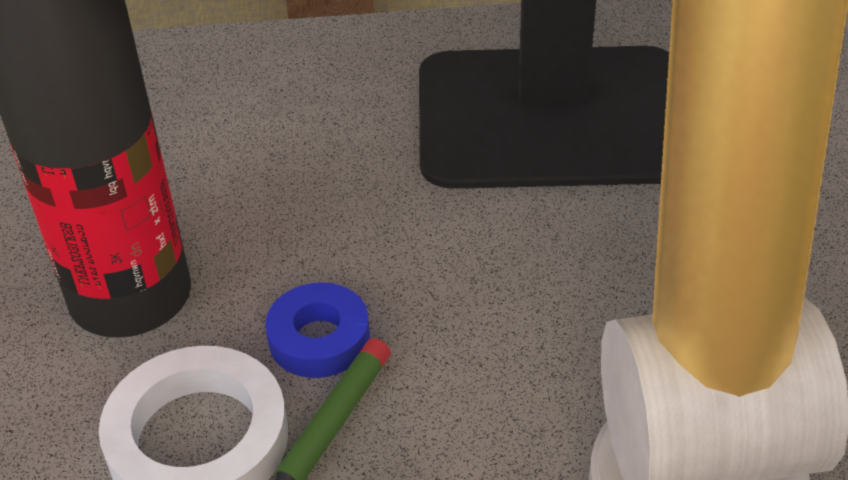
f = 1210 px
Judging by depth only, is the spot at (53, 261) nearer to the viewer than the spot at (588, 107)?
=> yep
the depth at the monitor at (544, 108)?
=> 98.6 centimeters
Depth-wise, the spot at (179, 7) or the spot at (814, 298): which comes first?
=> the spot at (814, 298)
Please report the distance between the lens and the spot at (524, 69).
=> 96.5 centimeters
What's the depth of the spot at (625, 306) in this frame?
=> 84.4 centimeters
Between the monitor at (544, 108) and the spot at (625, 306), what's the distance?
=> 21.3 centimeters
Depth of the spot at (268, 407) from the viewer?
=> 76.0 centimeters
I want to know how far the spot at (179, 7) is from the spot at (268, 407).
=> 171.0 centimeters
